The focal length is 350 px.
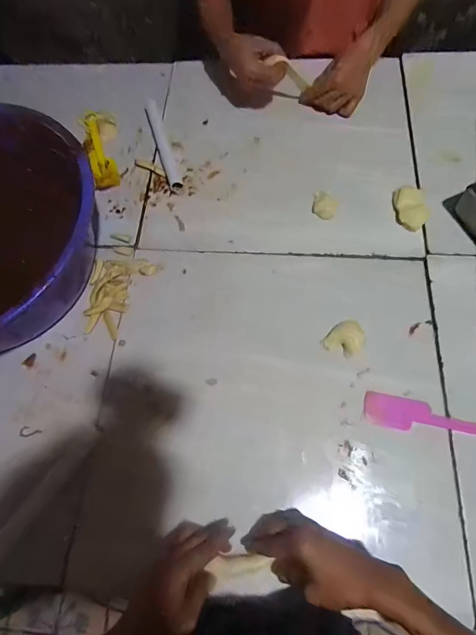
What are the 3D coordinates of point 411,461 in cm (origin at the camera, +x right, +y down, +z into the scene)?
(23.6, 19.6, 48.1)

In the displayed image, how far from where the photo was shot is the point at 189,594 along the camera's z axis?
0.392m

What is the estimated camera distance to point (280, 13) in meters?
0.721

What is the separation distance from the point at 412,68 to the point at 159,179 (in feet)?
2.023

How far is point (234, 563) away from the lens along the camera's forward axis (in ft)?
1.425

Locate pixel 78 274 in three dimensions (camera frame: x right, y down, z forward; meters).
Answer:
(-0.256, -0.069, 0.567)

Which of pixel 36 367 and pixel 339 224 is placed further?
pixel 339 224

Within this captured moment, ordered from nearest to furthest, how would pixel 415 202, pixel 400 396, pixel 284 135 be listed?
pixel 400 396
pixel 415 202
pixel 284 135

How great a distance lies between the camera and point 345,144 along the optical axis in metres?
0.668

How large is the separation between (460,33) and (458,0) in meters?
0.085

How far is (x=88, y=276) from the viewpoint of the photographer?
58.4 cm

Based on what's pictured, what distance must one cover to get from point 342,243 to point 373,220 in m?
0.070

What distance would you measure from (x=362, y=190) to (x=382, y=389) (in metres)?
0.360

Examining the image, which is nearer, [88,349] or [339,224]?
[88,349]

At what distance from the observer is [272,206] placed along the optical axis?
64.1 centimetres

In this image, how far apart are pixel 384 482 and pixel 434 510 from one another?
2.57 inches

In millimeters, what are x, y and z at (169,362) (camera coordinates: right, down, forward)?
(-108, 72, 558)

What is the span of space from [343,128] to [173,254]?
1.363ft

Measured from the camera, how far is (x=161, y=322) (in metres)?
0.566

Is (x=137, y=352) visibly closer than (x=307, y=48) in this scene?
Yes

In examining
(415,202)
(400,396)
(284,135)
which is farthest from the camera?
(284,135)

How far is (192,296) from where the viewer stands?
578 millimetres

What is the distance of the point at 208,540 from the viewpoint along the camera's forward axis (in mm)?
412
